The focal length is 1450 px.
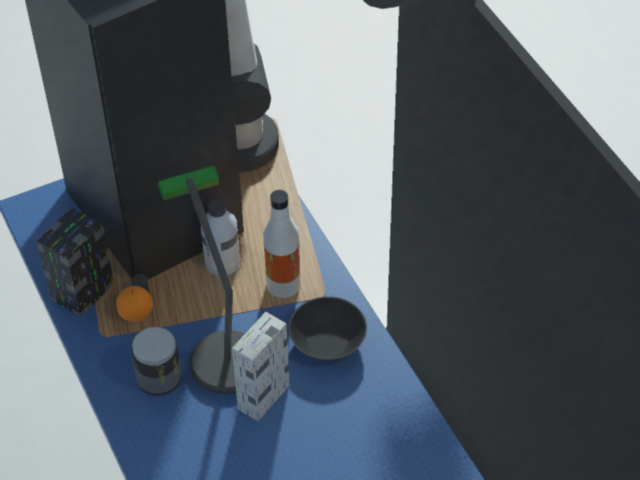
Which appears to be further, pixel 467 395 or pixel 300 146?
pixel 300 146

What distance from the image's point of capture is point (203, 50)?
2.24m

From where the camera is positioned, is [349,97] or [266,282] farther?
[349,97]

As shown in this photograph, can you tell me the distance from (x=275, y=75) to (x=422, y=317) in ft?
3.87

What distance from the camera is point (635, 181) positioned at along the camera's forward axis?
87.84 inches

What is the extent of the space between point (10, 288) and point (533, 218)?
65.31 inches

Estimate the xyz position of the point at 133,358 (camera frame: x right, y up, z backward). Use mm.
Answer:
(-301, -191, -2339)

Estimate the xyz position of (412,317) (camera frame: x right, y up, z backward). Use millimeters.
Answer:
(217, -181, -3396)

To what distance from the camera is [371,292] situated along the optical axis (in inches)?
146.41

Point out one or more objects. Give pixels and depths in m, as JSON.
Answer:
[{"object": "bottle", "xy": [223, 237], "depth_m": 2.472}]

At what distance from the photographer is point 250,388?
2.29 m

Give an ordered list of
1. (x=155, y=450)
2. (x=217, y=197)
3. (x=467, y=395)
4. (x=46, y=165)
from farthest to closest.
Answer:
1. (x=46, y=165)
2. (x=467, y=395)
3. (x=217, y=197)
4. (x=155, y=450)

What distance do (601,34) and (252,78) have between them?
2.05 metres

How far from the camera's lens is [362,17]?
14.428 feet

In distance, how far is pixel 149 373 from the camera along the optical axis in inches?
91.95

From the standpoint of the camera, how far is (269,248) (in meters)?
2.42

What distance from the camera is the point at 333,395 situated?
7.831 ft

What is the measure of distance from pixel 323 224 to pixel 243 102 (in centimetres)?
130.8
